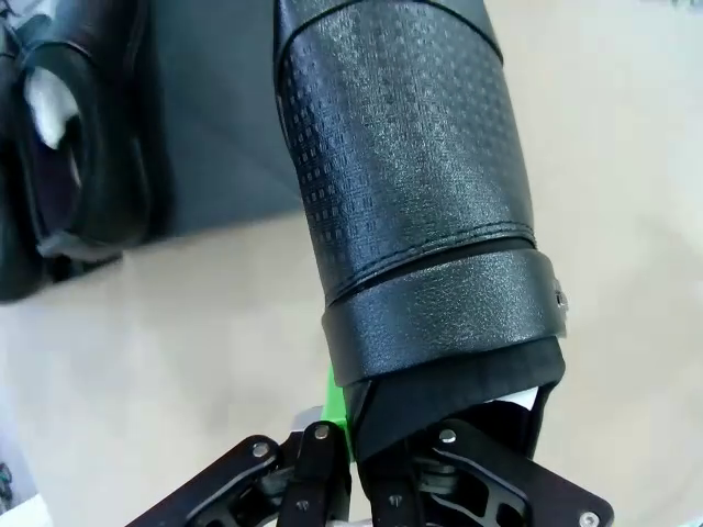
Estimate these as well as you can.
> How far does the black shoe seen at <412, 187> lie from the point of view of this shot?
91 mm
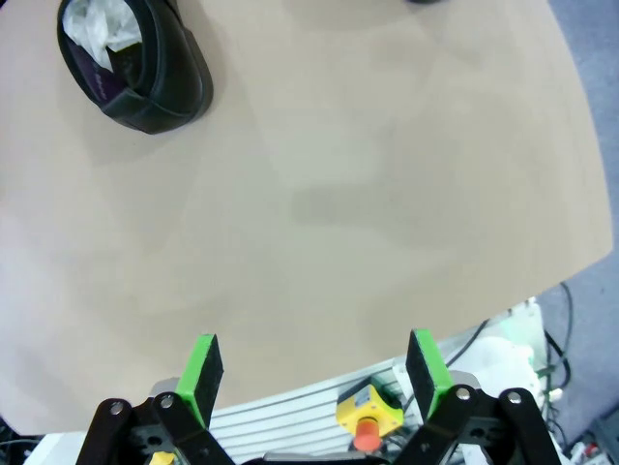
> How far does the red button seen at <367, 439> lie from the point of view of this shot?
433 mm
